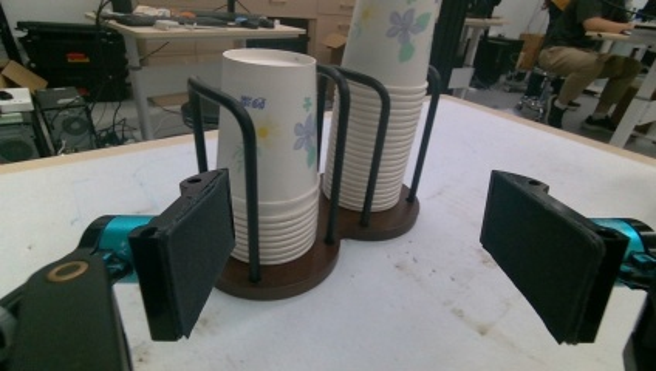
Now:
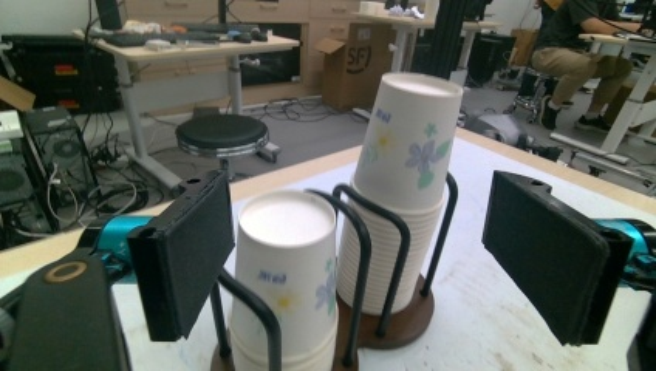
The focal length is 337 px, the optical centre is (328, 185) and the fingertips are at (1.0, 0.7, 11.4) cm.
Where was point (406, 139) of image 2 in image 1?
[386, 8]
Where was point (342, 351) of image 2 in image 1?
[324, 233]
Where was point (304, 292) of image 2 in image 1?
[282, 124]
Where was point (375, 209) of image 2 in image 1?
[356, 76]
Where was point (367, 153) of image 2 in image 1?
[352, 32]
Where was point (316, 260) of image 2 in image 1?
[294, 90]
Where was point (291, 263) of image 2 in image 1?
[270, 88]
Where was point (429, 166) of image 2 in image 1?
[409, 37]
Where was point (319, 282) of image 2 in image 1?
[297, 118]
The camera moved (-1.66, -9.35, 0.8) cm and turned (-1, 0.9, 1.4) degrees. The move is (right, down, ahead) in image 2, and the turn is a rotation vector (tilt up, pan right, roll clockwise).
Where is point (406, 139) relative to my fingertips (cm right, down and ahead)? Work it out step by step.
Same point in image 1: (386, 8)
Lens distortion: small
Without the rotation = (386, 8) rotated by (1, -0.9, -1.4) degrees = (377, 0)
Disparity in y = 0 − 139 = -139 px
Pixels from centre = 0 − 185 = -185 px
Depth = (focal length × move down − pixels from centre × move ahead) ÷ disparity = (337 × (-9.35) − (-185) × 0.8) ÷ (-139) = (-3150.95 − (-148)) ÷ (-139) = -3002.95 ÷ (-139) = 21.6 cm
Right of the camera = (x − centre x) × depth ÷ focal length = (406 − 328) × 21.6 ÷ 337 = 5.0 cm
Down from the camera = (y − centre y) × depth ÷ focal length = (139 − 185) × 21.6 ÷ 337 = -2.9 cm
Offset = (right, down, depth) − fingertips = (5.0, -2.9, 21.6) − (1.0, 0.7, 11.4) = (4.0, -3.6, 10.2) cm
Between the fingers? no
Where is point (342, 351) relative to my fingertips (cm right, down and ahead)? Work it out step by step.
Same point in image 1: (324, 233)
Lens distortion: small
Without the rotation = (324, 233) rotated by (1, -0.9, -1.4) degrees = (320, 227)
Disparity in y = 227 − 351 = -124 px
Pixels from centre = 227 − 185 = 42 px
Depth = (focal length × move down − pixels from centre × move ahead) ÷ disparity = (337 × (-9.35) − 42 × 0.8) ÷ (-124) = (-3150.95 − 33.6) ÷ (-124) = -3184.55 ÷ (-124) = 25.7 cm
Right of the camera = (x − centre x) × depth ÷ focal length = (342 − 328) × 25.7 ÷ 337 = 1.1 cm
Down from the camera = (y − centre y) × depth ÷ focal length = (351 − 185) × 25.7 ÷ 337 = 12.7 cm
Offset = (right, down, depth) − fingertips = (1.1, 12.7, 25.7) − (1.0, 0.7, 11.4) = (0.1, 12.0, 14.3) cm
Between the fingers? no
